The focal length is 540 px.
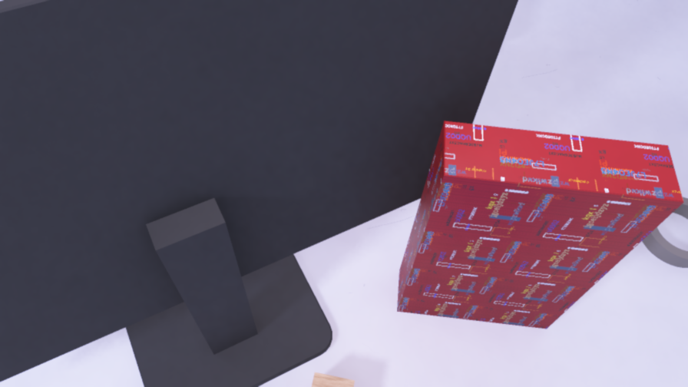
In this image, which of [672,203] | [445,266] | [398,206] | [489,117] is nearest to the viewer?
[672,203]

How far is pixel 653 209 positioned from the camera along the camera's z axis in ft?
1.422

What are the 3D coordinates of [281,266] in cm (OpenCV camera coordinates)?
(-8.0, 9.3, 69.6)

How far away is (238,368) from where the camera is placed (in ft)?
2.048

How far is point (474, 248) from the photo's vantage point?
0.520 meters

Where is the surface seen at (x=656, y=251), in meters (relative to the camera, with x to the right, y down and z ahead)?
(0.421, 0.078, 0.731)

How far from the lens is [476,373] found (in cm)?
64.2

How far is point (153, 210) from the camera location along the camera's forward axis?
40.9 centimetres

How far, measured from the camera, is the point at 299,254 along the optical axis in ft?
2.351

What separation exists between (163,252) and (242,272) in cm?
15.6

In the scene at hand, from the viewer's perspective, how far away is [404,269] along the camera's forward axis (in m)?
0.646

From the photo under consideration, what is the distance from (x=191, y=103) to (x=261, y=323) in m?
0.378

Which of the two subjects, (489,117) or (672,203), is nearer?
(672,203)

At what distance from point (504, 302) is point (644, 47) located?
2.051ft

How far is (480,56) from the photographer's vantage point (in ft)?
1.497

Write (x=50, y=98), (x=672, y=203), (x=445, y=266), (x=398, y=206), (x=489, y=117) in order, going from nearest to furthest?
1. (x=50, y=98)
2. (x=672, y=203)
3. (x=445, y=266)
4. (x=398, y=206)
5. (x=489, y=117)

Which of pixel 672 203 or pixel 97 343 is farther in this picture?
pixel 97 343

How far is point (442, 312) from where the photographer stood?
2.179ft

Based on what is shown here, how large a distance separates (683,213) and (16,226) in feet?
2.657

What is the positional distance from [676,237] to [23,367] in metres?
0.806

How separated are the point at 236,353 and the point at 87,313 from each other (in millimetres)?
201

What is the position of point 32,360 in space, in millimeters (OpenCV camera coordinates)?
(-287, 154, 498)

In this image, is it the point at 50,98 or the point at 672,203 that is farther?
the point at 672,203
